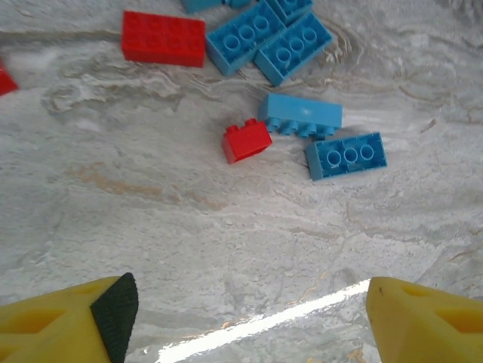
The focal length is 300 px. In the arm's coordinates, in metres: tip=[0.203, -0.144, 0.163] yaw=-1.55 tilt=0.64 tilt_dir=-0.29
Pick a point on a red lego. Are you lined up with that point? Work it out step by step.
Red lego: at (163, 39)
Going straight down, the gripper lands at: (209, 254)
Offset right in the picture ~ -0.041 m
Offset up in the picture ~ 0.167 m
Picture right, in the arm's axes = (cos(yaw), sin(yaw)) = (cos(-1.55), sin(-1.55)) = (0.021, -1.000)
Picture up, in the arm's axes = (-sin(yaw), cos(yaw)) = (1.000, 0.021)
Move = offset right * picture right + offset up * picture up = -0.041 * (0.021, -1.000) + 0.167 * (1.000, 0.021) = (0.166, 0.045) m
Goal = tip + move = (0.203, -0.144) + (0.166, 0.045) = (0.369, -0.099) m
Distance to move = sqrt(0.166**2 + 0.045**2) = 0.172 m
Lined up (within 0.02 m)? 0.172 >= 0.02, so no
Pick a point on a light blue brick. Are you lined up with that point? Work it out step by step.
Light blue brick: at (294, 47)
Going straight down, the gripper lands at: (209, 254)
Offset right in the picture ~ 0.070 m
Offset up in the picture ~ 0.176 m
Picture right, in the arm's axes = (cos(yaw), sin(yaw)) = (cos(-1.55), sin(-1.55)) = (0.021, -1.000)
Picture up, in the arm's axes = (-sin(yaw), cos(yaw)) = (1.000, 0.021)
Move = offset right * picture right + offset up * picture up = 0.070 * (0.021, -1.000) + 0.176 * (1.000, 0.021) = (0.177, -0.066) m
Goal = tip + move = (0.203, -0.144) + (0.177, -0.066) = (0.380, -0.210) m
Distance to move = sqrt(0.177**2 + (-0.066)**2) = 0.189 m
Lined up (within 0.02 m)? 0.189 >= 0.02, so no
